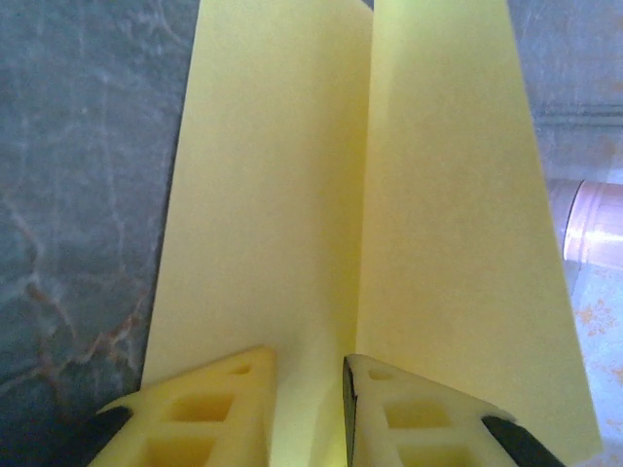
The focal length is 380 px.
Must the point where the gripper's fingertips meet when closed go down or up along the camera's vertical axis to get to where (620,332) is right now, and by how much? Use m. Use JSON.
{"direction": "down", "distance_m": 0.112}

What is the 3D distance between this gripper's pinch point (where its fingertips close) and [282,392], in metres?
0.012

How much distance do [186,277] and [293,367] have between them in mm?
42

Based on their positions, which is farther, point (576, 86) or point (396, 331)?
point (576, 86)

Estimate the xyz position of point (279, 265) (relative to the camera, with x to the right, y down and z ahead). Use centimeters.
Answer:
(-0.6, 0.7, 8.9)

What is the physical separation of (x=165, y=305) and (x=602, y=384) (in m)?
0.700

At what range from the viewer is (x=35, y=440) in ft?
0.199

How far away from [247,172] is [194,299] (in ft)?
0.091

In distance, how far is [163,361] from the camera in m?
0.075

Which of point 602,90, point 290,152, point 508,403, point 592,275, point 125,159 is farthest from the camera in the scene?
point 592,275

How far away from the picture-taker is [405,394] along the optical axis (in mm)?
70

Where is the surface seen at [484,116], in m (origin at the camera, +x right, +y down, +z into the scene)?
(0.048, -0.032, 0.102)

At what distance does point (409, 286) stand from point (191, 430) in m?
0.079

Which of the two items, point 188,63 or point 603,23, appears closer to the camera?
point 188,63

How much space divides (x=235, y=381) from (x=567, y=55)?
0.296 m

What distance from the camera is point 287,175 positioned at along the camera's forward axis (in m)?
0.086

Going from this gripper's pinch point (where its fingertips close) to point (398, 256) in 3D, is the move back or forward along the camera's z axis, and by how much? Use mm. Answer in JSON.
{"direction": "forward", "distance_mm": 25}

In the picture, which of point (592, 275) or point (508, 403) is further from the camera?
point (592, 275)

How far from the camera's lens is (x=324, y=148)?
92 millimetres

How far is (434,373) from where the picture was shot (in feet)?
0.382

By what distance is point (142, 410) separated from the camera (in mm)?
67

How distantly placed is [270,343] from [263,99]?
0.056 metres

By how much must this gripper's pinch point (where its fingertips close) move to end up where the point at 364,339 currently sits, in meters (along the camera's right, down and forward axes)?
(0.017, -0.001, 0.028)

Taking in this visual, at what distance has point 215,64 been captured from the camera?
70 mm

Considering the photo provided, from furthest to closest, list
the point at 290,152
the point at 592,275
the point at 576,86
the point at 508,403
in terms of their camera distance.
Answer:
the point at 592,275 > the point at 576,86 > the point at 508,403 > the point at 290,152

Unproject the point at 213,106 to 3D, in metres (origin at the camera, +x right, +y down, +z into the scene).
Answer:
(-0.017, -0.024, 0.071)

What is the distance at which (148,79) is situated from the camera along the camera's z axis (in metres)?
0.062
